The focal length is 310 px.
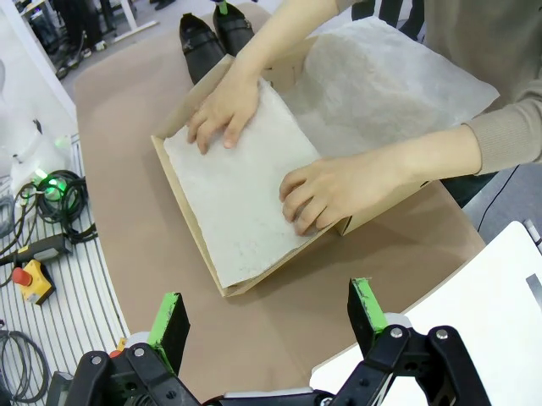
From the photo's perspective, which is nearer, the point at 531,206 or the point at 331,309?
the point at 331,309

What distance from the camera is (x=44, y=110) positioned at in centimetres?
143.5

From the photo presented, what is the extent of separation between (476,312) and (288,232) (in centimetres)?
26.6

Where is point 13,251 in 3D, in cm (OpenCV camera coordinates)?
(-69.4, 11.4, 61.0)

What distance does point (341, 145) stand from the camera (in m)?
0.548

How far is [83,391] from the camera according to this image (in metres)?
0.071

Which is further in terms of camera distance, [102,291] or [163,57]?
[163,57]

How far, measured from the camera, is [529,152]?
0.948 ft

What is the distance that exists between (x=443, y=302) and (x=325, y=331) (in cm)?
18.3

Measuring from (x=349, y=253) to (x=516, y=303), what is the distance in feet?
0.893

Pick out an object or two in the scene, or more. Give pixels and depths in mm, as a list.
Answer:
- tan box (279, 258): 407 mm

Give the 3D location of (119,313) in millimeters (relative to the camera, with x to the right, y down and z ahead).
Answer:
(-317, 217, 561)

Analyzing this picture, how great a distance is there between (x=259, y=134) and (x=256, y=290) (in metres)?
0.235

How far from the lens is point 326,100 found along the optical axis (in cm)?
58.7

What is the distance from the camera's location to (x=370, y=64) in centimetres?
50.1

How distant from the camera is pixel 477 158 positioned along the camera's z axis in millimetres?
306

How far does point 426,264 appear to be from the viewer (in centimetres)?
44.5

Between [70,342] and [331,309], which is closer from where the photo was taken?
[331,309]
